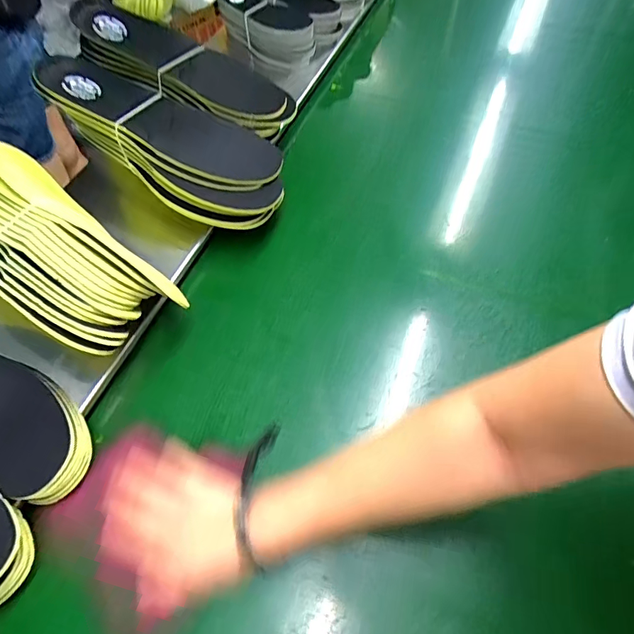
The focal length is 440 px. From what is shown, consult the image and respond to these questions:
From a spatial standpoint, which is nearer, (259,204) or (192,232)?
(259,204)

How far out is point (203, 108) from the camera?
23.09 inches

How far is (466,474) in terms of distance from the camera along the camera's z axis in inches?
12.27

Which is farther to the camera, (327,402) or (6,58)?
(6,58)

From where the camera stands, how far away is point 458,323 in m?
0.526

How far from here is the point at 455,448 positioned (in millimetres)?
311

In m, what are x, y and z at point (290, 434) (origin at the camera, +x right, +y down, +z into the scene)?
(-0.028, 0.122, 0.457)

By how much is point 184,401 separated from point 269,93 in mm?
425

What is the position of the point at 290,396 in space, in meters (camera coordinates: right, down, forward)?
(-0.029, 0.086, 0.477)

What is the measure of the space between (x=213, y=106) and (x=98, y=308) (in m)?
0.315

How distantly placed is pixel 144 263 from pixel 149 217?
15.1 centimetres

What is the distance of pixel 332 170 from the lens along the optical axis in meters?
1.072

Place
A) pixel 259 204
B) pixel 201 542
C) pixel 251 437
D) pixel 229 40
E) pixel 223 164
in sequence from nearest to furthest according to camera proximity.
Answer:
pixel 201 542 < pixel 251 437 < pixel 259 204 < pixel 223 164 < pixel 229 40

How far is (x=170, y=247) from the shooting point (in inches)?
24.73

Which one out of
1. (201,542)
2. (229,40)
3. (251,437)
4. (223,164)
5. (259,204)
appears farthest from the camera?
(229,40)

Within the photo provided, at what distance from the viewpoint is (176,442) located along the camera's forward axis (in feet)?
1.492

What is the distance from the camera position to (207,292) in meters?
0.548

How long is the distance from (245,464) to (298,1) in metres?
0.724

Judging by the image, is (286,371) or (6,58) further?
(6,58)

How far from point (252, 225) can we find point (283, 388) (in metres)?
0.208

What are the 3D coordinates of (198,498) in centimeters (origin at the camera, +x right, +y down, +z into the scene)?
(-10.9, 16.8, 40.7)

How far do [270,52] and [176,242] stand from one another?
0.380 meters

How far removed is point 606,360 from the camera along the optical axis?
9.64 inches
